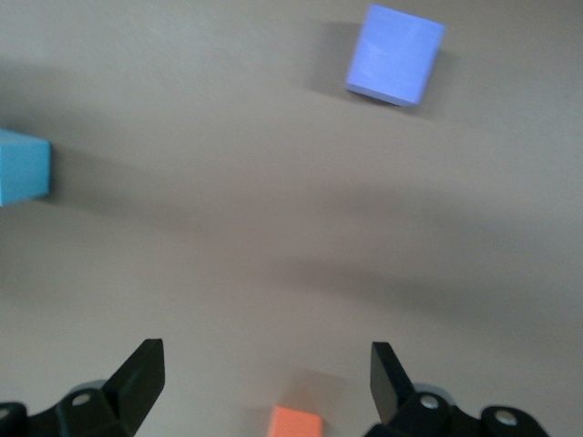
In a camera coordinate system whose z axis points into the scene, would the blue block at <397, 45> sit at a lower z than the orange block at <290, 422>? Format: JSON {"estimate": "yes"}
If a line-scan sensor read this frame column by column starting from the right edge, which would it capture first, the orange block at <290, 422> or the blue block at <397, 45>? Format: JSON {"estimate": "the blue block"}
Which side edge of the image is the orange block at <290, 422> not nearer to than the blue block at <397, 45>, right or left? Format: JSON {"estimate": "right"}
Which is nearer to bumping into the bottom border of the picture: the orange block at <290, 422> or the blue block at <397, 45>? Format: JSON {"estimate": "the orange block"}
